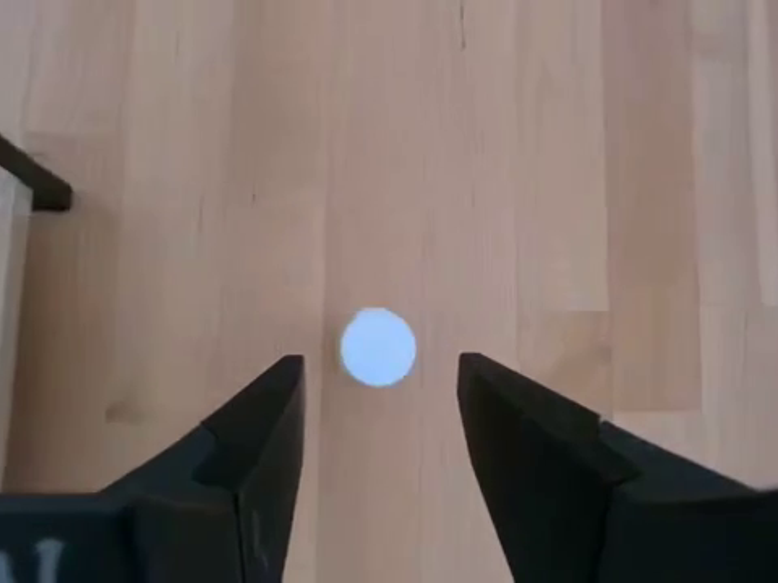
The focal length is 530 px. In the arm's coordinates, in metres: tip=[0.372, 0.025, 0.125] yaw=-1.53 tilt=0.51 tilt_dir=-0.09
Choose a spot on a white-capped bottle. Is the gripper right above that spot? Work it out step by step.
White-capped bottle: at (380, 350)
Going straight down, the gripper lands at: (349, 372)
Offset right in the image ~ 0.010 m
Offset up in the image ~ 0.008 m
Image right, in the arm's axes = (cos(yaw), sin(yaw)) = (cos(-1.53), sin(-1.53)) = (0.041, -0.999)
Image up, in the arm's axes = (-sin(yaw), cos(yaw)) = (0.999, 0.041)
Move = offset right * image right + offset up * image up = 0.010 * (0.041, -0.999) + 0.008 * (0.999, 0.041) = (0.008, -0.010) m
Goal = tip + move = (0.372, 0.025) + (0.008, -0.010) = (0.380, 0.015) m
Length of the move = sqrt(0.008**2 + (-0.010)**2) = 0.013 m
Lined up (within 0.02 m)? 0.013 < 0.02, so yes
